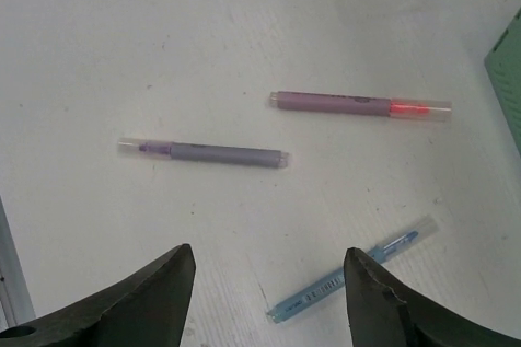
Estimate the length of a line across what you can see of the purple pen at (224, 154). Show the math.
True size ≈ 12.5 cm
Edge pixels: (118, 146), (288, 160)
Size in pixels = √((288 − 118)² + (160 − 146)²) = 171 px
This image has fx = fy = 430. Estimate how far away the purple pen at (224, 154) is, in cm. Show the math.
Distance from the camera = focal length × true size ÷ size in pixels = 430 × 12.5 ÷ 171 = 31.4 cm
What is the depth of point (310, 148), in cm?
29.3
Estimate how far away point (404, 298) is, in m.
0.100
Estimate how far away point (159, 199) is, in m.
0.300
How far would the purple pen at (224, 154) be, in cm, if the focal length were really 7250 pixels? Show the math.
Distance from the camera = focal length × true size ÷ size in pixels = 7250 × 12.5 ÷ 171 = 530.0 cm
